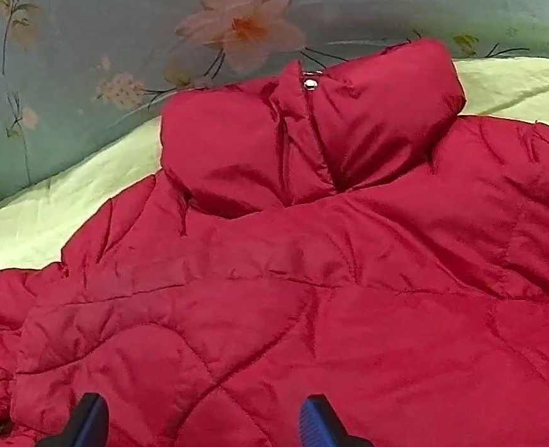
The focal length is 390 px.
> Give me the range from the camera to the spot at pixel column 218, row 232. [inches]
The camera is 9.2 in from the spot at pixel column 218, row 232.
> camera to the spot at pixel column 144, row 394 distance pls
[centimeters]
The spot at pixel column 144, row 394 sits about 17.4 cm away.
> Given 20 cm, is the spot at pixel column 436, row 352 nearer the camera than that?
yes
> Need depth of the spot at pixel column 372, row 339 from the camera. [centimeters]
Approximately 15.5 cm.
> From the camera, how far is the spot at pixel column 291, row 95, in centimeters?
The spot at pixel column 291, row 95 sits about 29.1 cm away.
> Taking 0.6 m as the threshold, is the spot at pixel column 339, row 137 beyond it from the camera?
no
